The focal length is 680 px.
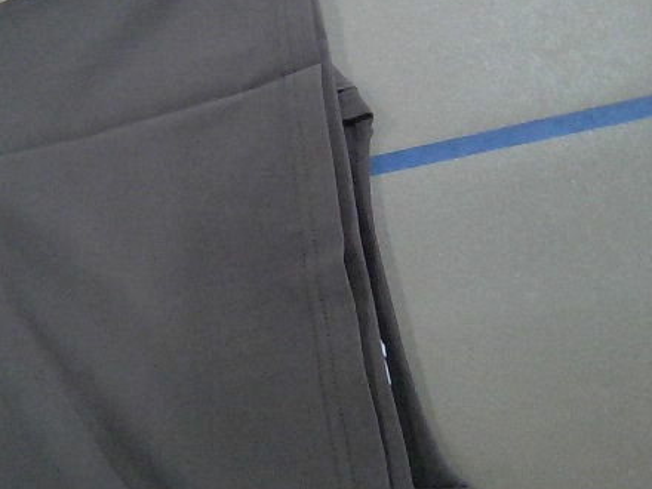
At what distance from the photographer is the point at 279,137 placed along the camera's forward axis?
1.096 feet

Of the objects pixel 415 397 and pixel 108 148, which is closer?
pixel 415 397

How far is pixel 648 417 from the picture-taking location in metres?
0.254

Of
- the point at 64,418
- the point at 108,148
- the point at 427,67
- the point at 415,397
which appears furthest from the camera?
the point at 108,148

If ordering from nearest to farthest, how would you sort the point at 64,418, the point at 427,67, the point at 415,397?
the point at 415,397 → the point at 64,418 → the point at 427,67

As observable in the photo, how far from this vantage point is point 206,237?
322mm

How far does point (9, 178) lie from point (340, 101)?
0.187m

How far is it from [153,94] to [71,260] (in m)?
0.100

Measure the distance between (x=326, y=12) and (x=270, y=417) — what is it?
20.7 centimetres

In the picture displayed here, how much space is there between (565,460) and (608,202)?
10.3 cm

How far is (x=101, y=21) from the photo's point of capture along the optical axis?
0.395 metres

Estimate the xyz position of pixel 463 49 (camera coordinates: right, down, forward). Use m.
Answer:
(0.064, -0.091, 0.328)

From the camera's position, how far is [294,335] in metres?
0.294

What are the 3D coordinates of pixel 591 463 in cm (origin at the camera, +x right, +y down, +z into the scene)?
(9.5, 7.8, 25.2)

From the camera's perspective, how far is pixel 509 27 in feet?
1.071

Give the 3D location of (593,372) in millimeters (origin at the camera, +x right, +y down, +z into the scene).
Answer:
(99, 48, 263)

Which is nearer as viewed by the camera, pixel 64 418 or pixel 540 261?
pixel 540 261

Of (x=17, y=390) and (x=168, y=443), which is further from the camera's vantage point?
(x=17, y=390)

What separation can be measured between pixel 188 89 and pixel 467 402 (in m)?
0.212

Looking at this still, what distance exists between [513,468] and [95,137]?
0.262 metres

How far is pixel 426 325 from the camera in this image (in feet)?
0.934

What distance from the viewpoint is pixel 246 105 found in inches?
13.64

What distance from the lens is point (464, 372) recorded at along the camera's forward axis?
0.899 ft
